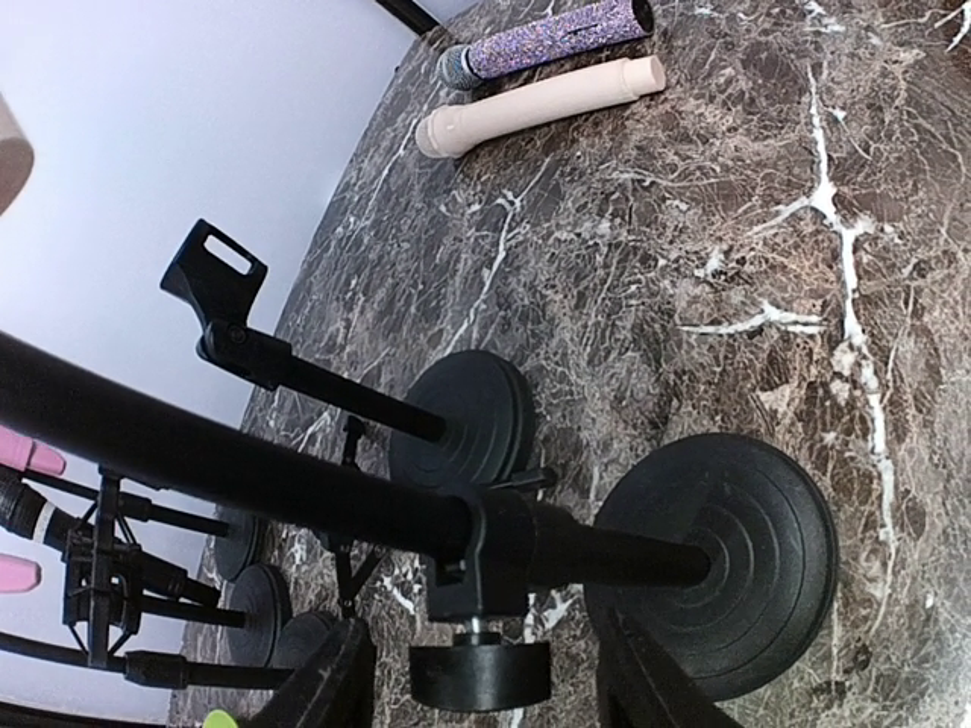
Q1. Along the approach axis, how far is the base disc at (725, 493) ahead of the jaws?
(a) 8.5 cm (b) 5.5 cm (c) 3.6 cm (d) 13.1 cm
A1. a

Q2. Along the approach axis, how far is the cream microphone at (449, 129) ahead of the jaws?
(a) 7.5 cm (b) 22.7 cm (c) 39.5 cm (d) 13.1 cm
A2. c

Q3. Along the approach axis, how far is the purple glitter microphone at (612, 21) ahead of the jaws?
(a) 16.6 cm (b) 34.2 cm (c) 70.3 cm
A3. b

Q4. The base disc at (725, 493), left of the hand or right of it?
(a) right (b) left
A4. a

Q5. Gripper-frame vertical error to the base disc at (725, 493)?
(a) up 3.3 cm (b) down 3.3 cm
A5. b

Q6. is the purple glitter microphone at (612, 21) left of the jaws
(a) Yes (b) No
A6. b

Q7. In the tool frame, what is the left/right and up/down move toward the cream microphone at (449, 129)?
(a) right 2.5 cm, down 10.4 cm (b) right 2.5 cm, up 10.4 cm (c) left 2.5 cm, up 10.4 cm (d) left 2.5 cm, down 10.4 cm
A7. c

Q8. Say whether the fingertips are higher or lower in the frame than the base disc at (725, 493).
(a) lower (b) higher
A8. a

